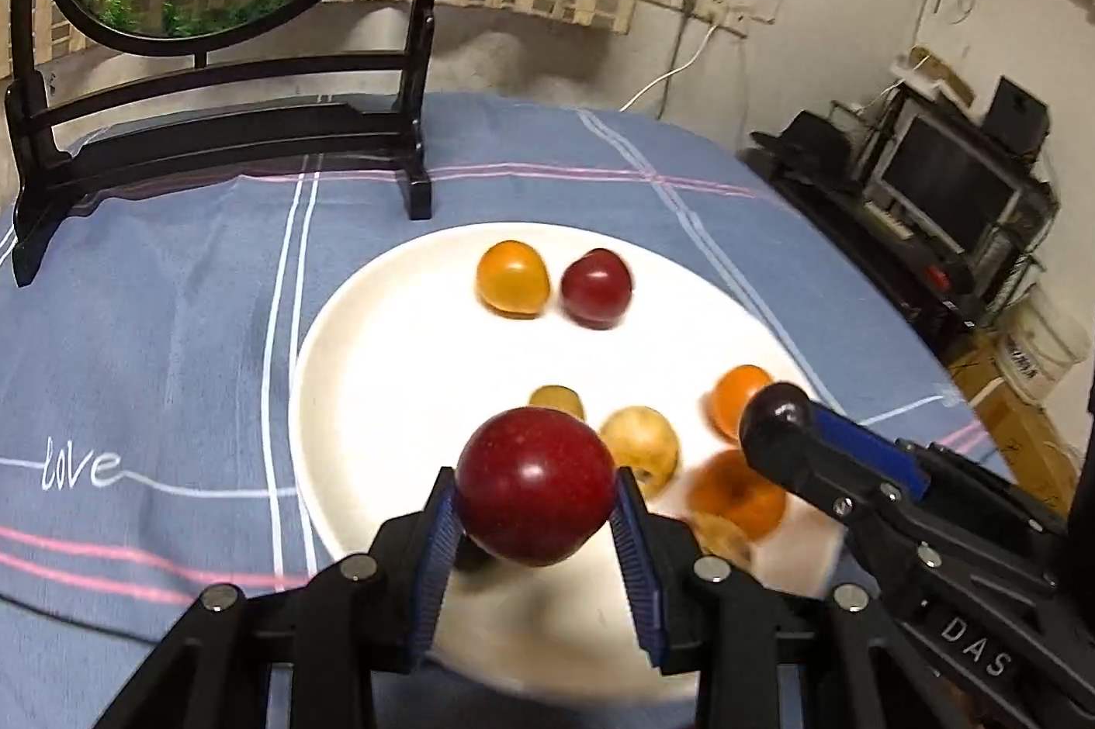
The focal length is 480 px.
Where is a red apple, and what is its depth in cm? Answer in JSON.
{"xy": [537, 484], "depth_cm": 9.7}
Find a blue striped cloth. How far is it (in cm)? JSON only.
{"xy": [147, 346], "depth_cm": 19.0}
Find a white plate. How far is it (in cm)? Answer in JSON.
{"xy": [379, 346], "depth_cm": 21.3}
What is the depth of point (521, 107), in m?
0.50
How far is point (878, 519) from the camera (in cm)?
8.8
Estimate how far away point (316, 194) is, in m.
0.32
